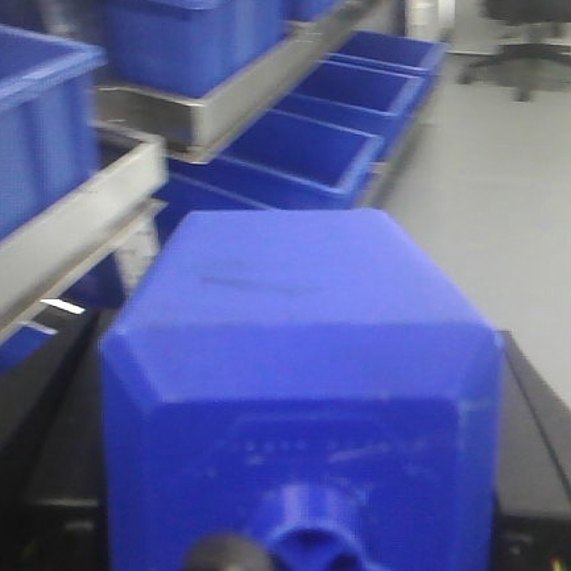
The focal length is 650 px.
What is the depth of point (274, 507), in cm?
7.1
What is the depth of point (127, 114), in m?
1.022
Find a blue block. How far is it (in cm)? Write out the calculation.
Pixel: (302, 383)
Opposite edges: (104, 390), (499, 390)
Size in pixels = 499 − 104 = 395 px
True size ≈ 4.5 cm
Depth = focal length × true size / size in pixels = 650 × 4.5 / 395 = 7.4 cm
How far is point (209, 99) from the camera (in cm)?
100.1
